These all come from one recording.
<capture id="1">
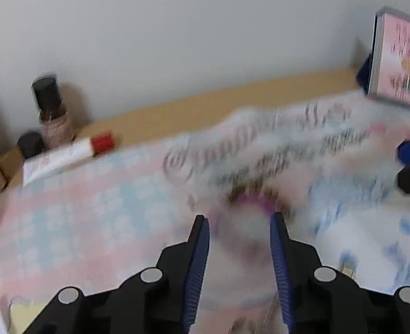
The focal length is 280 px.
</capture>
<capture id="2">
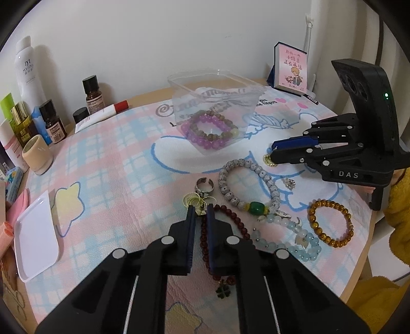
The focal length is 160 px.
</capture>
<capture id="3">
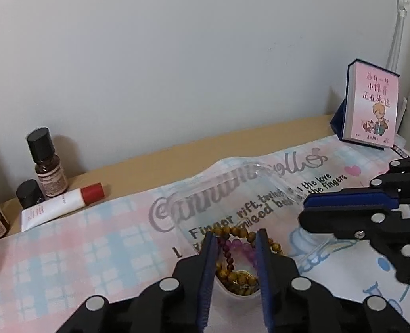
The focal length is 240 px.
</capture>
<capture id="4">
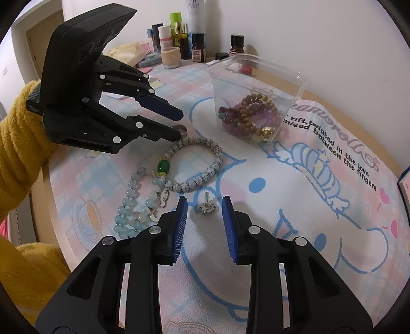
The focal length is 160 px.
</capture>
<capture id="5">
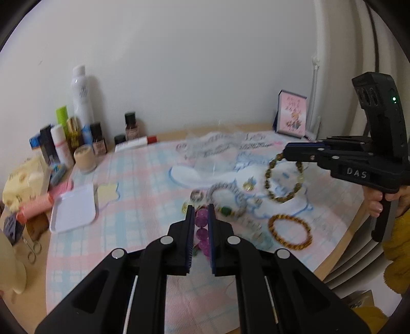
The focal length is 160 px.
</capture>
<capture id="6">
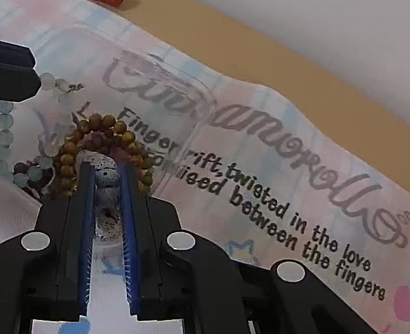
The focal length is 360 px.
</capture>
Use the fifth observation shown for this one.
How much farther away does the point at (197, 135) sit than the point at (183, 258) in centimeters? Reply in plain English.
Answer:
That's about 37.0 cm.
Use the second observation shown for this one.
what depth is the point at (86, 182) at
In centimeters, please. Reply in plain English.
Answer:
I'd say 14.4 cm.
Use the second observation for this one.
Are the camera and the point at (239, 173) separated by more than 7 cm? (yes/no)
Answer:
yes
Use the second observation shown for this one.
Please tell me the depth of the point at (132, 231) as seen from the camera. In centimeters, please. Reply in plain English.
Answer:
Somewhere near 11.7 cm.
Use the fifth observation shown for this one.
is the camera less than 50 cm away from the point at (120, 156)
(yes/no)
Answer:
yes
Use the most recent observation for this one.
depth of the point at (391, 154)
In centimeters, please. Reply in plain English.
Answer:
It's roughly 29.7 cm from the lens.
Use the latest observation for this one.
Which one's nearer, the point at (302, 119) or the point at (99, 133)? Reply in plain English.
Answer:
Going with the point at (99, 133).
